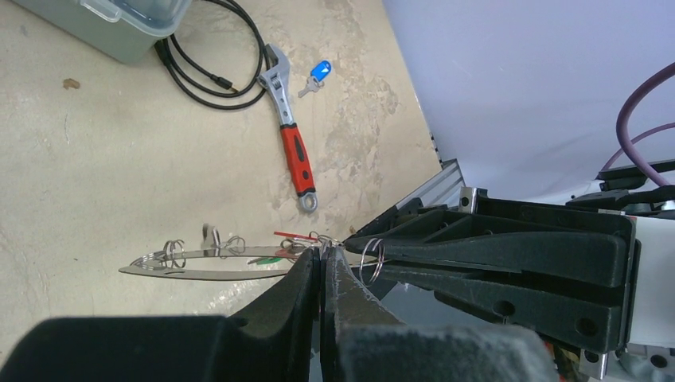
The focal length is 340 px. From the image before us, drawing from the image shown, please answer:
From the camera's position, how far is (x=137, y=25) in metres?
0.301

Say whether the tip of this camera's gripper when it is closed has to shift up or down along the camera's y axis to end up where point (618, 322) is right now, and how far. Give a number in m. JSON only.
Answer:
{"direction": "down", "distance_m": 0.032}

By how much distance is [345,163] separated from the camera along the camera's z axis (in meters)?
0.600

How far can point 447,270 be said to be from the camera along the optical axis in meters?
0.173

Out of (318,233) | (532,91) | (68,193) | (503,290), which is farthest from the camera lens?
(532,91)

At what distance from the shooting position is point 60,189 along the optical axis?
33.6 cm

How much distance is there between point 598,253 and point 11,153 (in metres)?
0.455

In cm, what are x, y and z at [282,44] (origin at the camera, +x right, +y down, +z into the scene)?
(-9.5, -23.7, 54.7)

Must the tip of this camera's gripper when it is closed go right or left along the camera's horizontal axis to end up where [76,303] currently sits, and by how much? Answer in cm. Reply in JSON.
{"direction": "left", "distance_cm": 25.1}

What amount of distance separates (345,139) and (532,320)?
482 mm

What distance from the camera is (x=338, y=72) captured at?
0.623 m

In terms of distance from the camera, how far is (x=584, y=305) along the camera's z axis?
0.149 metres

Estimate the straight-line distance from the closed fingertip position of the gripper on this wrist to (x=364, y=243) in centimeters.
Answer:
3.7

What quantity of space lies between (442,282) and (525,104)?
64.7 cm

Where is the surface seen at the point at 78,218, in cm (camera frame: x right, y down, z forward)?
(-26.5, 2.6, 34.1)

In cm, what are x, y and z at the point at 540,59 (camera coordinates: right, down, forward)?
(37.5, -25.1, 64.0)

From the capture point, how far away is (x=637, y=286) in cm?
15.2

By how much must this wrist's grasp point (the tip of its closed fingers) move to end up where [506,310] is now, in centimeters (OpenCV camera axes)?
(8.8, 3.3, 1.8)

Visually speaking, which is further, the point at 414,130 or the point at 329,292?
the point at 414,130

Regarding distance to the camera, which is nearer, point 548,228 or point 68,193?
point 548,228

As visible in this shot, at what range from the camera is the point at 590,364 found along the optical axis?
0.163 meters

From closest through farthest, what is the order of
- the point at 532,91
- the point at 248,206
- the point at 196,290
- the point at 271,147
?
the point at 196,290 → the point at 248,206 → the point at 271,147 → the point at 532,91

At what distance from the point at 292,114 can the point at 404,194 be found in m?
0.295

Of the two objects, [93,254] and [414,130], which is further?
[414,130]

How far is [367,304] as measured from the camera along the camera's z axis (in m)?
0.086

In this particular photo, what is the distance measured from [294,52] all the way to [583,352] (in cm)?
53.9

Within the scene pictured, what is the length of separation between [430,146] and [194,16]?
533 mm
